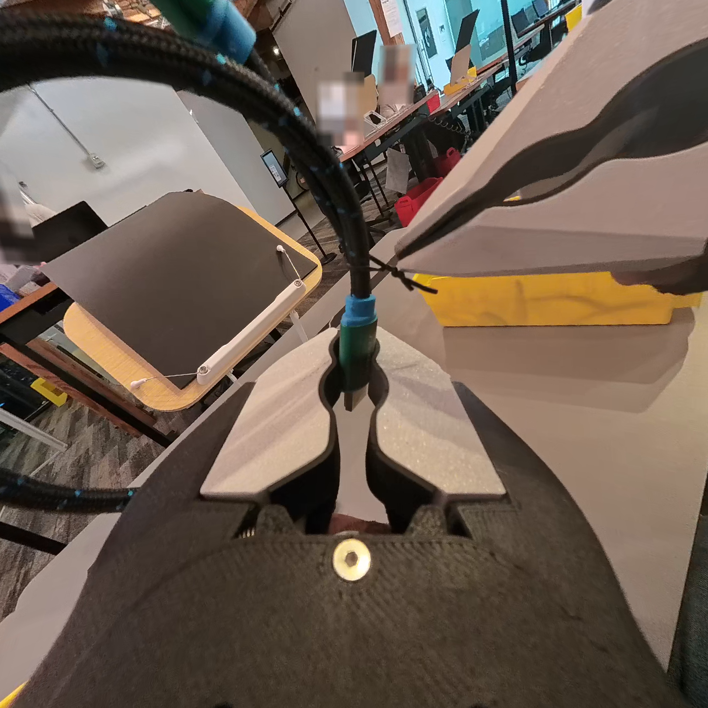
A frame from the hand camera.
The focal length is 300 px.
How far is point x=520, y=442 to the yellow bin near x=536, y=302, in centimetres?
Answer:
Roughly 36.4 cm.
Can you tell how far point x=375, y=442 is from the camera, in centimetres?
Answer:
Roughly 7.4 cm.
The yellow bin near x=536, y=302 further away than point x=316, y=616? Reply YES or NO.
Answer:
YES.
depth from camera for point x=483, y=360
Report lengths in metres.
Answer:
Roughly 0.410 m.
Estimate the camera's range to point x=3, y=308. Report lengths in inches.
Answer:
Roughly 47.6 in.
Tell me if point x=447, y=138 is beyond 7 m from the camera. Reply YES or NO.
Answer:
NO.
